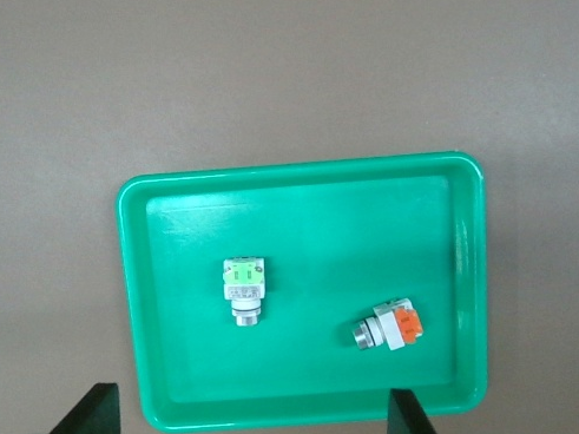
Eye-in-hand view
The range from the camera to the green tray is 17.6 inches.
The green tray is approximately 13.2 inches in width.
